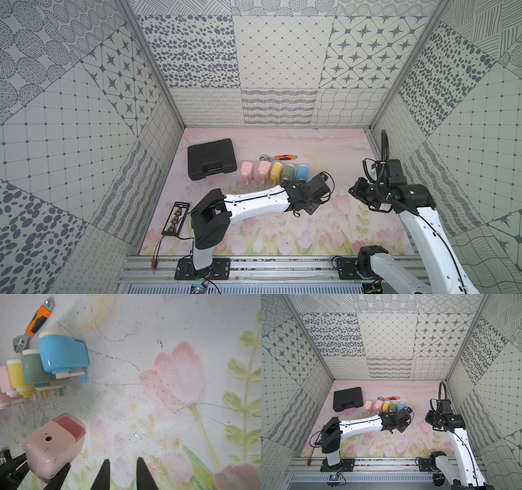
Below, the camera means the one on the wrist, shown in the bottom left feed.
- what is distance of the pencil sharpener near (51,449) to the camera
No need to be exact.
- It's 174 mm away.
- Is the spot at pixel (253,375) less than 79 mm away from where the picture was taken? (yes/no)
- no
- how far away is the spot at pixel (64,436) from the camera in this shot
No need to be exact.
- Maybe 194 mm.
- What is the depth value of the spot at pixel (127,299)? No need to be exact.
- Maybe 238 mm.
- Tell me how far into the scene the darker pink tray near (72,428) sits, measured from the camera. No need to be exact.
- I'd estimate 210 mm.
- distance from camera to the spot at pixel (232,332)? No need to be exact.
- Its depth is about 195 mm.
